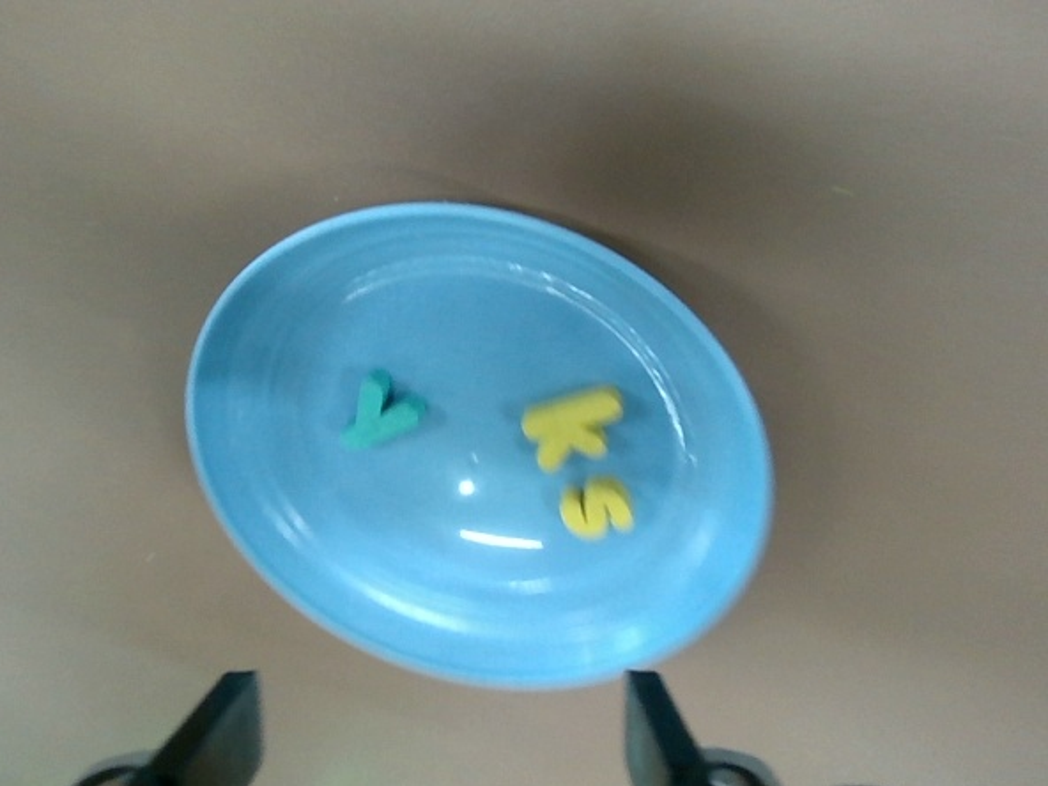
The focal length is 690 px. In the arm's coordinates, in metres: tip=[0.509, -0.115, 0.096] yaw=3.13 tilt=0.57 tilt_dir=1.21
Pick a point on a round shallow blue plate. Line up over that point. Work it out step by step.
Round shallow blue plate: pixel (271, 514)
Going straight down, the gripper lands at: (515, 450)
Gap right in the picture ≈ -0.095 m
Gap up in the picture ≈ -0.035 m
Picture right, in the arm's axes = (cos(yaw), sin(yaw)) = (cos(3.13), sin(3.13)) = (-1.000, 0.012)
Picture up, in the arm's axes = (-sin(yaw), cos(yaw)) = (-0.012, -1.000)
Move = gap right * picture right + gap up * picture up = -0.095 * (-1.000, 0.012) + (-0.035) * (-0.012, -1.000) = (0.095, 0.034) m
New position = tip + move = (0.509, -0.115) + (0.095, 0.034) = (0.604, -0.081) m
Distance to move = sqrt(0.095^2 + 0.034^2) = 0.101 m
Lined up already (within 0.02 m)? 0.101 >= 0.02, so no
